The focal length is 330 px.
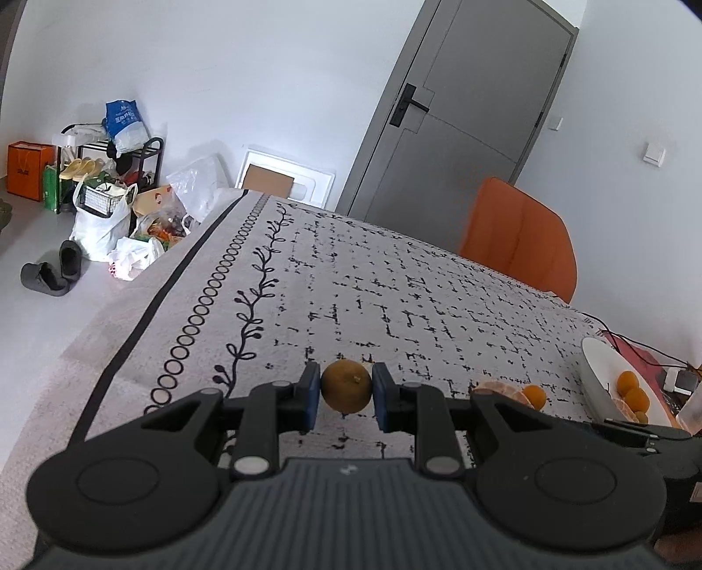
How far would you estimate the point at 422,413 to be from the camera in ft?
0.273

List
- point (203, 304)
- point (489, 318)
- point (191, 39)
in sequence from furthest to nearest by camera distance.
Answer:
point (191, 39) → point (489, 318) → point (203, 304)

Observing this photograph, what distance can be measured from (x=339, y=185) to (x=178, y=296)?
1.533 metres

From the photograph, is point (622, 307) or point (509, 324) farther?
point (622, 307)

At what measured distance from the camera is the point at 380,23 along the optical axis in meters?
1.171

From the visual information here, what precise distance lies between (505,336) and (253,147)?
154.4 cm

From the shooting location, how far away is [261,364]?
18.5 centimetres

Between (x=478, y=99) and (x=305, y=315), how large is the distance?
66.69 inches

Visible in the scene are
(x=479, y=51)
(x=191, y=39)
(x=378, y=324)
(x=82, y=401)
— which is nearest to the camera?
(x=82, y=401)

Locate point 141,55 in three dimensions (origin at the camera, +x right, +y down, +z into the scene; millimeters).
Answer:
(-1091, -1254, 1111)

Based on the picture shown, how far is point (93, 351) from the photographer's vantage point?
0.138 m

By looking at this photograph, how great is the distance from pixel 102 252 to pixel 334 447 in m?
1.532

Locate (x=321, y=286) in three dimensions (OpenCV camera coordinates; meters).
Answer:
(-0.023, -0.006, 0.286)

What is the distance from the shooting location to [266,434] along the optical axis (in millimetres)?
70

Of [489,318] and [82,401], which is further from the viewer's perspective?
[489,318]

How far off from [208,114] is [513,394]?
1724 mm

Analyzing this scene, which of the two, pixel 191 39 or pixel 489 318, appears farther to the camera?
pixel 191 39

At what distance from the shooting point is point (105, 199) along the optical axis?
1.101m

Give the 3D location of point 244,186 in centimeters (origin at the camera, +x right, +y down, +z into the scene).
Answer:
(-52.2, -53.8, 153.1)

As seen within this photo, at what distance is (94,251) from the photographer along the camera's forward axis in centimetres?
115.7

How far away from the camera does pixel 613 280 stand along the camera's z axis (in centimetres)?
91.6

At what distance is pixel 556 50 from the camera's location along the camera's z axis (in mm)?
1187

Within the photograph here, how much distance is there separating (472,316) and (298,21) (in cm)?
159.7
